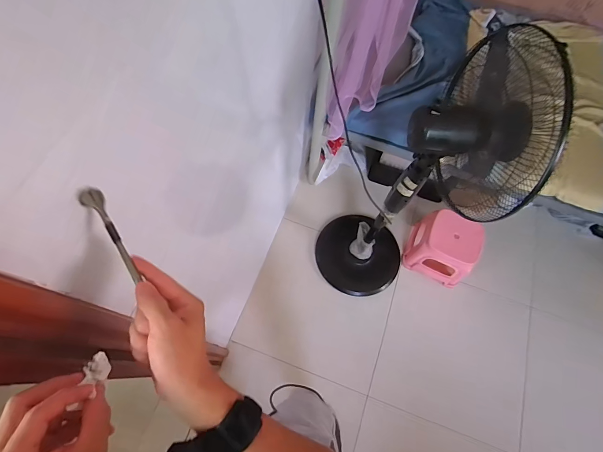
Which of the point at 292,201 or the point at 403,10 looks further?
the point at 292,201

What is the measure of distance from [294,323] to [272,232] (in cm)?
43.1

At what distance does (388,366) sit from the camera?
139.6 cm

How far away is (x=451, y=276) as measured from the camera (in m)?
1.387

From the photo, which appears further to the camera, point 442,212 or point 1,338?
point 442,212

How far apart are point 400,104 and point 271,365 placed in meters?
1.191

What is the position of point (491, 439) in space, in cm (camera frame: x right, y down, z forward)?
(69.3, 77.8, 118.8)

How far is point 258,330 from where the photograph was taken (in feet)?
4.692

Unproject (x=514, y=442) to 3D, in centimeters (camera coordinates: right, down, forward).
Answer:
(77.3, 78.7, 118.2)

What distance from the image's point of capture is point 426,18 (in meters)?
1.425

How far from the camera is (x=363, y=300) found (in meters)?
1.499

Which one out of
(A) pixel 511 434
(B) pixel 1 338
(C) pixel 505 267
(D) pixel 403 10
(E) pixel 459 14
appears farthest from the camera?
(C) pixel 505 267

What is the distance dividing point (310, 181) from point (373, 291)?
0.605 meters

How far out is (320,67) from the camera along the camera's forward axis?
102.4cm

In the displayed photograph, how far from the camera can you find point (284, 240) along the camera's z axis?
152.9cm

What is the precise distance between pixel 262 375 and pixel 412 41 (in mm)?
1501

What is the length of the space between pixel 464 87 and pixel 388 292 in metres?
0.927

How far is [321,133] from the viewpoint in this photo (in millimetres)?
1312

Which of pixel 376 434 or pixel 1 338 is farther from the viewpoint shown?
pixel 376 434

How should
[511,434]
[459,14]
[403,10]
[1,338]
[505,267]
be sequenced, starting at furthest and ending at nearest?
[505,267]
[459,14]
[511,434]
[403,10]
[1,338]

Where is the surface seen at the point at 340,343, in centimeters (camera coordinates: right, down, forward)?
(17.2, 52.5, 145.6)

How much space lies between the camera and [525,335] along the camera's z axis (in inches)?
54.81

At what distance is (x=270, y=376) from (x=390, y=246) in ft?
2.513
